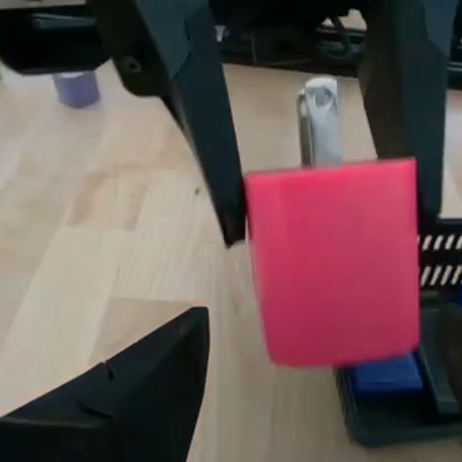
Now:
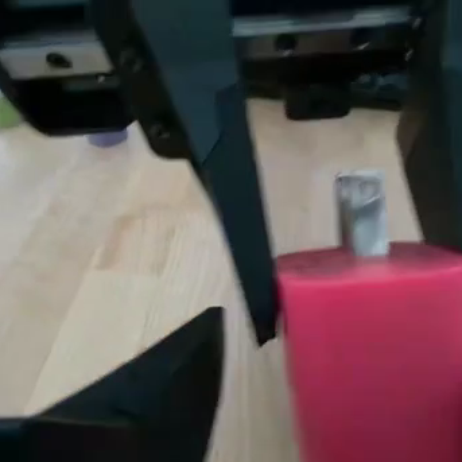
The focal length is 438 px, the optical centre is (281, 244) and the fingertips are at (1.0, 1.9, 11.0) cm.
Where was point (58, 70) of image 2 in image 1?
[30, 2]
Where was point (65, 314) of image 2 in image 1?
[37, 267]
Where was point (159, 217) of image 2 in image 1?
[132, 175]
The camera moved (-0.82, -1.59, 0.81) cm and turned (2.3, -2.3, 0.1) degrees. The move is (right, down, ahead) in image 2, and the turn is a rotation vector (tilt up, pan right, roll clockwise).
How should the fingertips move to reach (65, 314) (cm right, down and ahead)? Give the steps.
Match in image 1: (37, 267)
Lens distortion: small
Corrected for the turn = (37, 267) rotated by (-2.3, 2.3, -0.1) degrees = (59, 284)
Parallax in y = 284 − 314 = -30 px
Pixels from centre = 284 − 244 = 40 px
Depth = (focal length × move down − pixels from centre × move ahead) ÷ parallax = (438 × (-1.59) − 40 × 0.81) ÷ (-30) = (-696.42 − 32.4) ÷ (-30) = -728.82 ÷ (-30) = 24.3 cm
Right of the camera = (x − centre x) × depth ÷ focal length = (65 − 281) × 24.3 ÷ 438 = -12.0 cm
Down from the camera = (y − centre y) × depth ÷ focal length = (314 − 244) × 24.3 ÷ 438 = 3.9 cm
Offset = (right, down, depth) − fingertips = (-12.0, 3.9, 24.3) − (1.0, 1.9, 11.0) = (-13.0, 2.0, 13.3) cm
Between the fingers? no
